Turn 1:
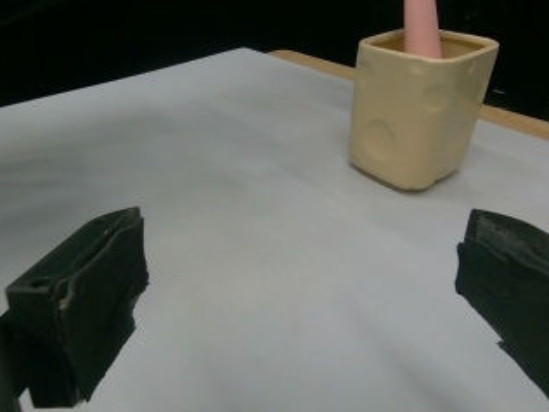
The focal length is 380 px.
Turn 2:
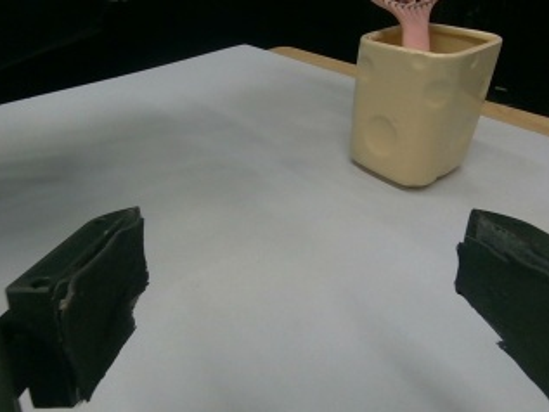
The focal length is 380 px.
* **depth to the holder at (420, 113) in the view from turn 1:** 27cm
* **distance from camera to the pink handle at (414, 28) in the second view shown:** 29cm
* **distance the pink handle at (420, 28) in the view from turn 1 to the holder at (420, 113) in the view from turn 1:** 7cm
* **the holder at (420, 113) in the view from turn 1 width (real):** 10cm
